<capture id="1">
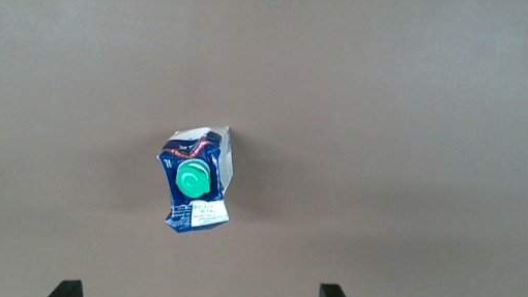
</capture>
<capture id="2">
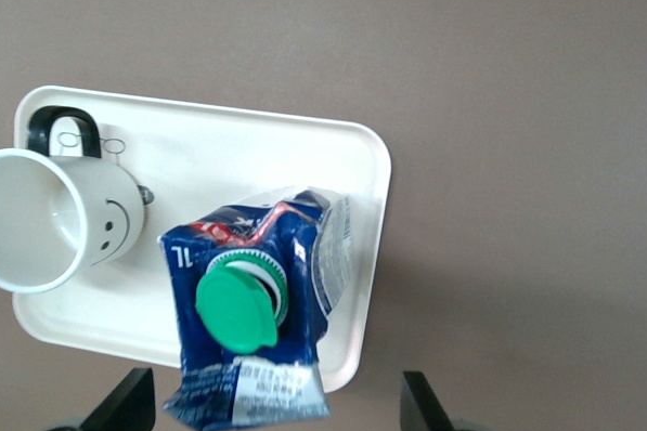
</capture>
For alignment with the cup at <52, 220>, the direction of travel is left.
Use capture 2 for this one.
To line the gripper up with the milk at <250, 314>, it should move 1 centimetre to the left and 3 centimetres up.
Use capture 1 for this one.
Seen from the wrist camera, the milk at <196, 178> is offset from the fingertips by 2 centimetres to the left.
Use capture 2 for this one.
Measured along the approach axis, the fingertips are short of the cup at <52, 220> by 17 centimetres.
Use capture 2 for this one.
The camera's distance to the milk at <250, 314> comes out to 14 centimetres.
